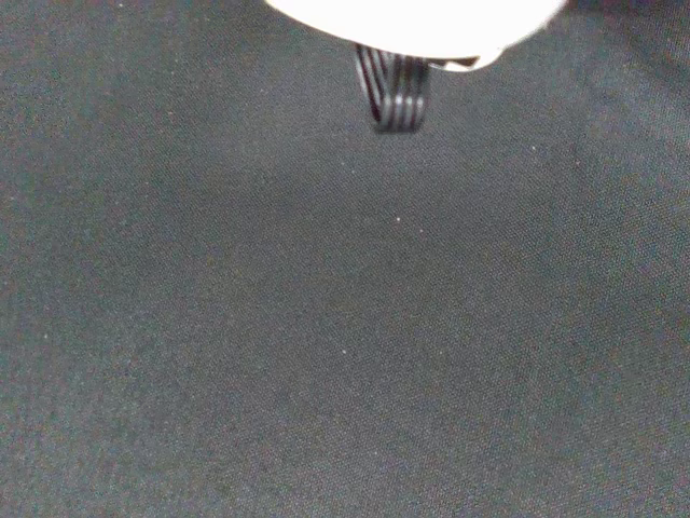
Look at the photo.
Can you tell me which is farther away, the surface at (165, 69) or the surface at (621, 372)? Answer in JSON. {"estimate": "surface at (165, 69)"}
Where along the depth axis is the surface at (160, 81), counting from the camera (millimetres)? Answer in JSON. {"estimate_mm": 209}
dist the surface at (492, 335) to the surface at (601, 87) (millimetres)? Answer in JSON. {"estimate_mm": 78}
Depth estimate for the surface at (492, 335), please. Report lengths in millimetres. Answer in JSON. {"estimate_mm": 182}
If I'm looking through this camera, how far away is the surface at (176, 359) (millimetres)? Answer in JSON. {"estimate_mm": 193}
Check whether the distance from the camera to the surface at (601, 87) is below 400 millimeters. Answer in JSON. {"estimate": true}
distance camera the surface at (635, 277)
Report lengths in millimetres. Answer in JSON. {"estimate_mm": 180}
